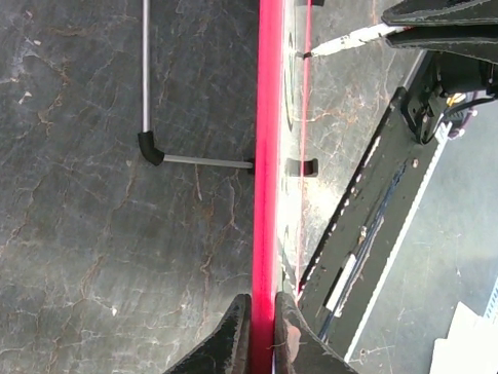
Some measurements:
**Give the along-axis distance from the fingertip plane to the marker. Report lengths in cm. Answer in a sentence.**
The approach-axis offset between the TCP and the marker is 21.5 centimetres.

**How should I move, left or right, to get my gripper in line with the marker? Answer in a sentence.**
To reach the marker, the hand has to go right.

